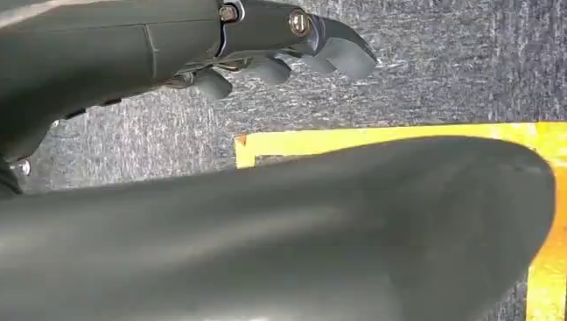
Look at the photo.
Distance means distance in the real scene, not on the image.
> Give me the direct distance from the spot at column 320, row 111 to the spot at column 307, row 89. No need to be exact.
Approximately 5 centimeters
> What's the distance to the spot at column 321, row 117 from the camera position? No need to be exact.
Approximately 65 centimeters
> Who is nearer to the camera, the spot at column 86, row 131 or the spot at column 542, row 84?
The spot at column 542, row 84
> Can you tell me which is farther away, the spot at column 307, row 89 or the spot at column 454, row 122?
The spot at column 307, row 89
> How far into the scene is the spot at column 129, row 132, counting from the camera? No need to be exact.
Approximately 88 centimeters
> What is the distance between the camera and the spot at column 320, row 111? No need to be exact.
Approximately 65 centimeters
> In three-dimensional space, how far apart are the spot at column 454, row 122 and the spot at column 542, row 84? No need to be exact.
Approximately 11 centimeters
